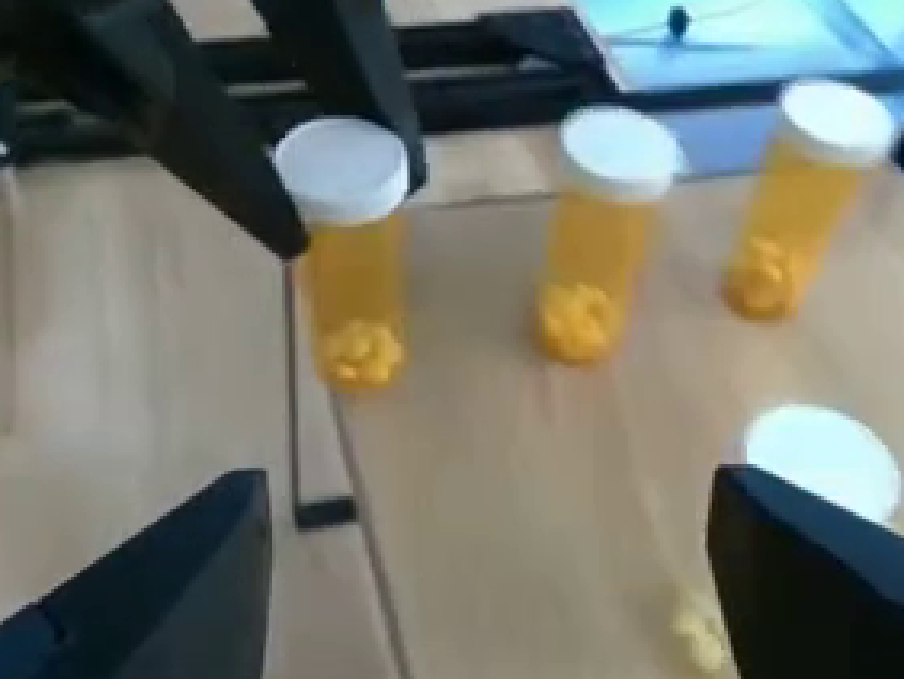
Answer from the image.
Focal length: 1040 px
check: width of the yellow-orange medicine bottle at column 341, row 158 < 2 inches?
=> yes
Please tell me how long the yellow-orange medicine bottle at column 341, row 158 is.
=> It comes to about 2.6 inches.
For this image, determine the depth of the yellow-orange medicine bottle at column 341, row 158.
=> Somewhere near 8.8 inches.
